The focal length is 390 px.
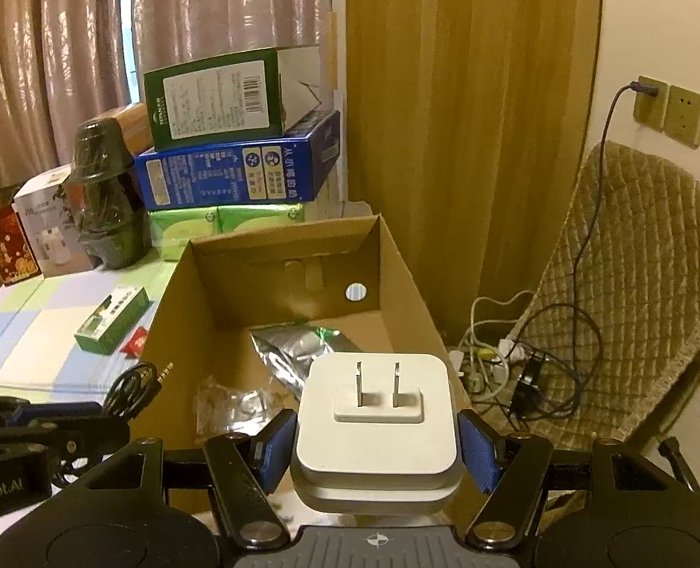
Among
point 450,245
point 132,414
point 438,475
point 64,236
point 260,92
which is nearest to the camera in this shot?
point 438,475

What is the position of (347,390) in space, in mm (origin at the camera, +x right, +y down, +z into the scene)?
(-1, 35, 128)

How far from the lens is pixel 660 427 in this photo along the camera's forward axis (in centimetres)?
48.0

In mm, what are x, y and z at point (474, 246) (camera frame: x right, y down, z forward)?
(269, -85, 840)

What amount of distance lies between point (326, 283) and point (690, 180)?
530 mm

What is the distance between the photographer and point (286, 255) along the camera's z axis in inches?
16.71

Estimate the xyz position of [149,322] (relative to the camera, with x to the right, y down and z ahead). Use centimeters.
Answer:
(-27.4, 4.7, 49.4)

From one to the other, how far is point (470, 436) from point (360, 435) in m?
0.034

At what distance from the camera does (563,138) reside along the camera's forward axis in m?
0.705

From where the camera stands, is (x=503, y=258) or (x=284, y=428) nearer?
(x=284, y=428)

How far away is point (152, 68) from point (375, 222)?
140.8 cm

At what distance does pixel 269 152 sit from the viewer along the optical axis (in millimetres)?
498

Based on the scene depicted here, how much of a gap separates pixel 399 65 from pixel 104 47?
4.317 feet

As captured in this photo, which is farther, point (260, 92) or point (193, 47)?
point (193, 47)

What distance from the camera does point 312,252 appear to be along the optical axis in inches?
16.77

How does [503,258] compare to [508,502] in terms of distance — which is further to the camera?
[503,258]

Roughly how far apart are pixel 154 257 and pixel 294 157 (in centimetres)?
32.4

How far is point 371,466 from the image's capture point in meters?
0.106

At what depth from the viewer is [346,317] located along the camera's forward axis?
479mm

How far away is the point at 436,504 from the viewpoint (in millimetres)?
107

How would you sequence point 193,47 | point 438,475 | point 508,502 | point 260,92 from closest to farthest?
point 508,502
point 438,475
point 260,92
point 193,47

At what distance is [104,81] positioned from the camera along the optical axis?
122.8 centimetres

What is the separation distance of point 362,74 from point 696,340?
0.664m
